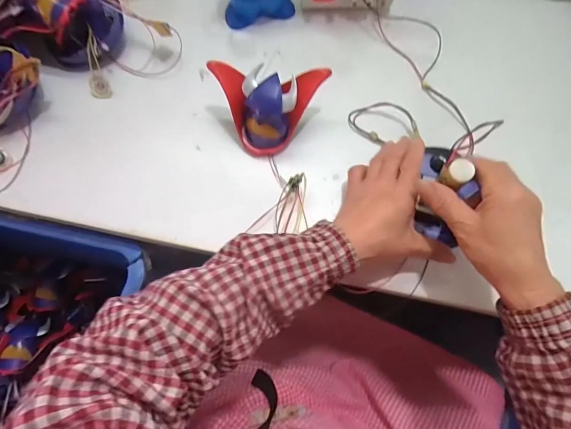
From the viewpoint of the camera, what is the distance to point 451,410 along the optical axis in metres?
0.50

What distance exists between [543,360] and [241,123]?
1.165 feet

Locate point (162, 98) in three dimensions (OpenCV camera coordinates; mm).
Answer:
(-156, -147, 446)

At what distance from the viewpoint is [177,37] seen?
1.468ft

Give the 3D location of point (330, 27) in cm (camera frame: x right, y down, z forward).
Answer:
(6.2, -25.7, 48.4)

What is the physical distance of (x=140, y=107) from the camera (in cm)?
44.0

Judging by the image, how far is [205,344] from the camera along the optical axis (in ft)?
0.87

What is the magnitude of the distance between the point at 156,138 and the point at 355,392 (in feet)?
1.51

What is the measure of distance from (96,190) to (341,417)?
44.8cm

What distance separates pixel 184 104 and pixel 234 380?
37.0 centimetres

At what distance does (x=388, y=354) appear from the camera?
56.8 cm

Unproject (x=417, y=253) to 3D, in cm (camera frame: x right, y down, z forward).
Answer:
(13.0, 3.8, 34.8)

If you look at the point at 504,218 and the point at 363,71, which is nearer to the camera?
the point at 504,218

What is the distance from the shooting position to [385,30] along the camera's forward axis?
1.560ft

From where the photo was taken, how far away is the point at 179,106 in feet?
1.46

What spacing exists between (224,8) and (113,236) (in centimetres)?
34.2

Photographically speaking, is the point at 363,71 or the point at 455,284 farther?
the point at 363,71

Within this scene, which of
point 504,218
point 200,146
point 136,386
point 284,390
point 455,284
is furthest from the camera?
point 284,390

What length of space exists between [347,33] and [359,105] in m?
0.12

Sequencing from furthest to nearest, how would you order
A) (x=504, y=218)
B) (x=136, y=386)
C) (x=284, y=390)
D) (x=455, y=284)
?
(x=284, y=390) > (x=455, y=284) > (x=504, y=218) > (x=136, y=386)

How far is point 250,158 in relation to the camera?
419mm

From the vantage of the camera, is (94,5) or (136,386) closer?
(136,386)

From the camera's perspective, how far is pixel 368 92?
0.44m
